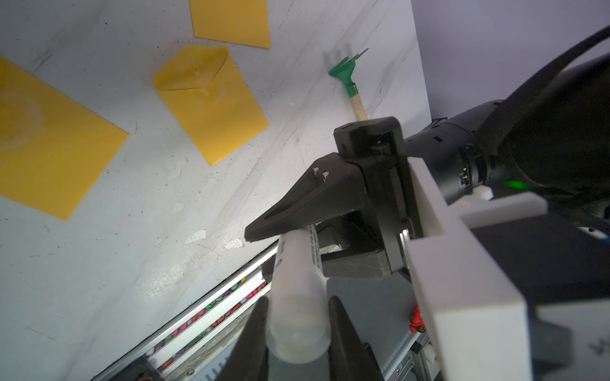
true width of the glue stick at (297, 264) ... 2.4 cm.
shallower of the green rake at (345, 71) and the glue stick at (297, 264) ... The glue stick.
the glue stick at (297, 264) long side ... 6.0 cm.
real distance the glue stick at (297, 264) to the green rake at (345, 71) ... 40.5 cm.
